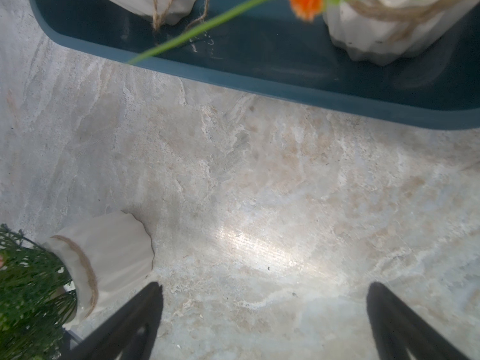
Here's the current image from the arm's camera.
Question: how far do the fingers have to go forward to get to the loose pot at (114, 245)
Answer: 10.6 centimeters or so.

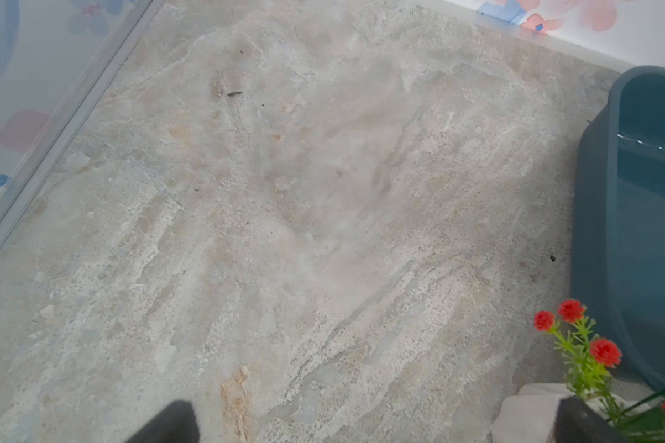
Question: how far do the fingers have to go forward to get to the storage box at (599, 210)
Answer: 17.9 centimeters or so.

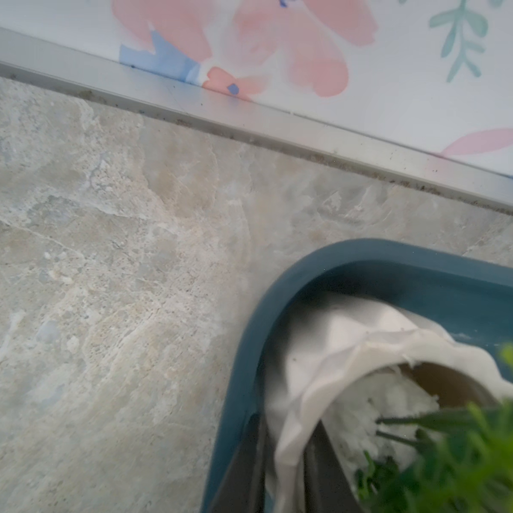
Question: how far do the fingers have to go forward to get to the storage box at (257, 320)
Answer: 1.8 centimeters or so.

